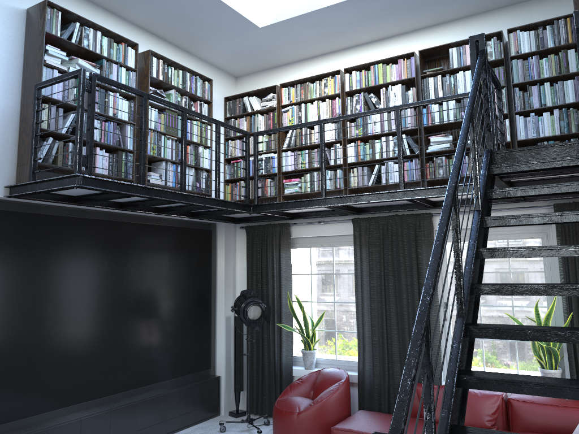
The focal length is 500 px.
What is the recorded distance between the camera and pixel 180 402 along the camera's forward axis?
226 inches

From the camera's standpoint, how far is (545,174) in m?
3.59

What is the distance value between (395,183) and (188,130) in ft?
7.94

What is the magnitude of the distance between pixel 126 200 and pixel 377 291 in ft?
9.43

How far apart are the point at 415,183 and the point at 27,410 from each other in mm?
4274

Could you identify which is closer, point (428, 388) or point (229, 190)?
point (428, 388)

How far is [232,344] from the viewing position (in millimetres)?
6553

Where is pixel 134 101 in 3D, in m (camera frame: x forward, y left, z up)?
(5.14, 1.59, 0.98)

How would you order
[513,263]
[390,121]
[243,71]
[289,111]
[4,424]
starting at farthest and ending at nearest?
[243,71] > [289,111] > [390,121] > [513,263] > [4,424]

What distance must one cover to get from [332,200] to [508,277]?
6.47 feet

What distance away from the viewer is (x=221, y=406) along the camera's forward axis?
633cm

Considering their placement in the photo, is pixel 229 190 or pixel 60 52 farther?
pixel 229 190

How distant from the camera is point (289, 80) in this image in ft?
21.9

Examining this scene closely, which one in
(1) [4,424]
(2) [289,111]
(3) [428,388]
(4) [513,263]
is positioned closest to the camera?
(3) [428,388]

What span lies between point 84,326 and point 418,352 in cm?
410

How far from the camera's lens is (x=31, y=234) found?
447 cm

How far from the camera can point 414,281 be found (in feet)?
17.5

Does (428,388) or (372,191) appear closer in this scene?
(428,388)

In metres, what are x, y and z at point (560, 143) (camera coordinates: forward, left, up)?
(3.00, -1.62, 0.32)

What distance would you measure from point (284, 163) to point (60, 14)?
2917mm

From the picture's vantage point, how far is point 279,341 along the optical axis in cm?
613

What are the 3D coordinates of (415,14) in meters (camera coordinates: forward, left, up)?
(5.47, -1.38, 1.99)

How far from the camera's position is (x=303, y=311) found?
5.83 meters
